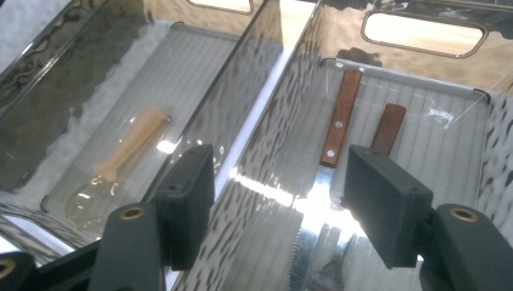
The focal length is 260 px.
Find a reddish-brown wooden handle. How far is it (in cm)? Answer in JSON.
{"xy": [395, 112], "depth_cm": 21.5}
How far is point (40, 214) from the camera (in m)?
0.237
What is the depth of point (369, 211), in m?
0.085
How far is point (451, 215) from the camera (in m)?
0.063
